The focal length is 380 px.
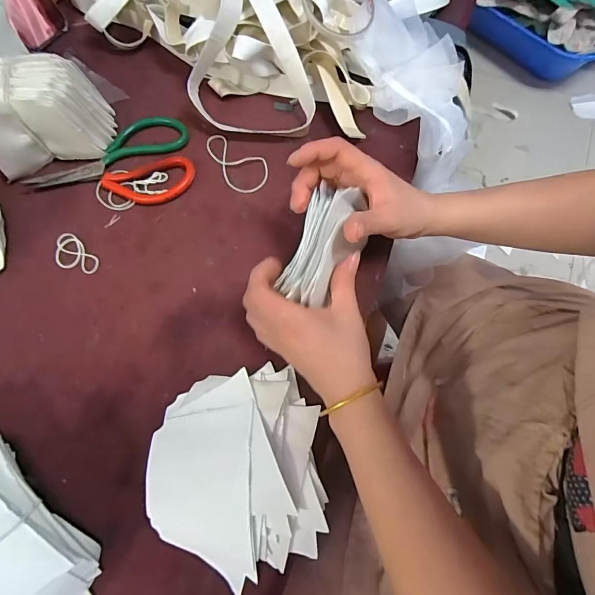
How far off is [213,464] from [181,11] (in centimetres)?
52.8

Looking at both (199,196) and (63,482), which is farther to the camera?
(199,196)

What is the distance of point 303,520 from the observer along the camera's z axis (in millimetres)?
321

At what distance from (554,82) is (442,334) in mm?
1356

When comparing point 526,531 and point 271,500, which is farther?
point 271,500

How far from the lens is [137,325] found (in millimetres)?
382

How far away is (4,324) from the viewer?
383 mm

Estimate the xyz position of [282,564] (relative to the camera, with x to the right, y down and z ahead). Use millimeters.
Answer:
(-12, 211, 315)

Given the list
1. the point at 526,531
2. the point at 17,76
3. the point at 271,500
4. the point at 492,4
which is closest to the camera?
the point at 526,531

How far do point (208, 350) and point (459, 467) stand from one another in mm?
247

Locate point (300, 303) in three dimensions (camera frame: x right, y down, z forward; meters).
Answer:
(0.002, 0.004, 0.306)

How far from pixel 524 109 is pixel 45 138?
1434 mm

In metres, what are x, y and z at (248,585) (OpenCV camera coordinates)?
(-0.039, 0.225, 0.313)

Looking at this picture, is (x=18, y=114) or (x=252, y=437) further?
(x=18, y=114)

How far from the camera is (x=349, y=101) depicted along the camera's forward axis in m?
0.46

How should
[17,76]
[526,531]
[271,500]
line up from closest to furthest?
[526,531] → [271,500] → [17,76]

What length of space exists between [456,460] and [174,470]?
0.799 ft

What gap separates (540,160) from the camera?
1.21 m

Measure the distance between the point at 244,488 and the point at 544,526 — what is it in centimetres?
22.0

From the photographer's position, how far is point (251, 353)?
1.201 feet

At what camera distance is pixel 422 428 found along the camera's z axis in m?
0.42

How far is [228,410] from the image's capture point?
0.34m

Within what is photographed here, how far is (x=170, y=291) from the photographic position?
0.39 m
